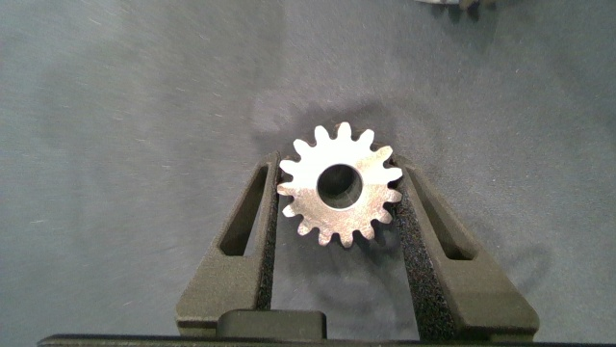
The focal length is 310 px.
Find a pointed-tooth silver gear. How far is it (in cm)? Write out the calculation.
Position in the image: (341, 150)
Edge pixels: (336, 232), (344, 123)
Span in pixels = √((344 − 336)² + (232 − 123)²) = 109 px
Real span ≈ 3.7 cm
Depth = focal length × real span / span in pixels = 310 × 3.7 / 109 = 10.5 cm
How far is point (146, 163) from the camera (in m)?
0.13
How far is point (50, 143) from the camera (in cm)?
13.3
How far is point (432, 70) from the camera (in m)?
0.13
